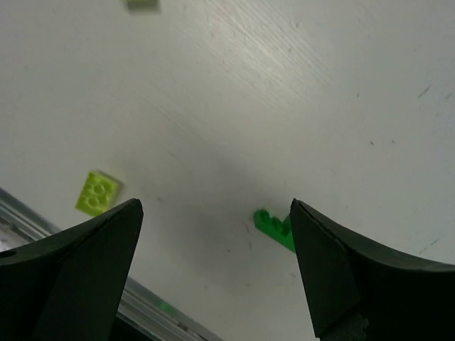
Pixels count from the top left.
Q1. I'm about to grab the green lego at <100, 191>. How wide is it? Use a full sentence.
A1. The real width of the green lego at <100, 191> is roughly 0.034 m.

